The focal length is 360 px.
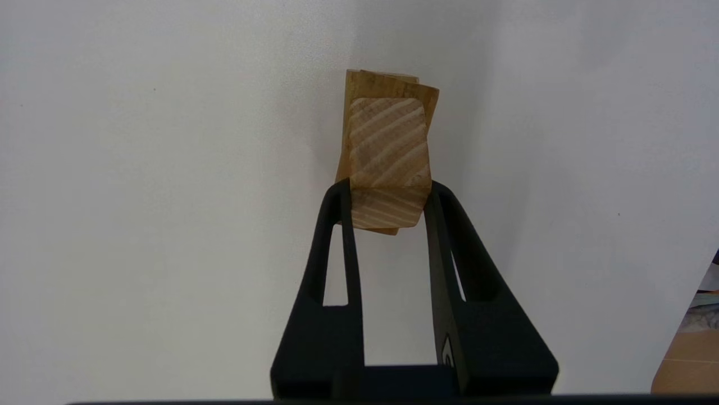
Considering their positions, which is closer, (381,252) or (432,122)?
(432,122)

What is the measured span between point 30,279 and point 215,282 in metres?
0.103

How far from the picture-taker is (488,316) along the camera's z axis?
0.075 meters

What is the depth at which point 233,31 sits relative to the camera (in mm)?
157

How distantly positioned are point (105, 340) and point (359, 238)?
0.552 feet

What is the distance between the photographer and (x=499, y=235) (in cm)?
19.6

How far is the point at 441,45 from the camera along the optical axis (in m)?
0.161

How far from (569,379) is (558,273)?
0.085m

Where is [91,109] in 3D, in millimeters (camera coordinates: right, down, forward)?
(-128, -46, 168)

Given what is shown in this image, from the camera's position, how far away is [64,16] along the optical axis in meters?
0.153

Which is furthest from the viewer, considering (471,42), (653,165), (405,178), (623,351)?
(623,351)

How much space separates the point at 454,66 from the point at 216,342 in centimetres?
20.4

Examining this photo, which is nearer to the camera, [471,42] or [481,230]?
[471,42]

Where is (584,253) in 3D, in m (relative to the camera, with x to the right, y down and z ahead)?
(0.123, 0.026, 0.201)

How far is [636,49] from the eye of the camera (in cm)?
16.3

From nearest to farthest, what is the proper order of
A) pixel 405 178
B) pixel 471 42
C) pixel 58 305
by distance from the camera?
pixel 405 178, pixel 471 42, pixel 58 305

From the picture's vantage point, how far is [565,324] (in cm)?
22.0

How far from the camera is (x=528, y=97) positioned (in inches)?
6.67

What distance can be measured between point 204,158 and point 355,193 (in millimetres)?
100

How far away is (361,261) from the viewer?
0.657ft

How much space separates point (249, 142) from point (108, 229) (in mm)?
92

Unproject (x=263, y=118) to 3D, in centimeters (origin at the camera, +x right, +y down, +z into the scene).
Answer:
(-4.8, -4.2, 17.1)

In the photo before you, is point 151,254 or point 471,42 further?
point 151,254
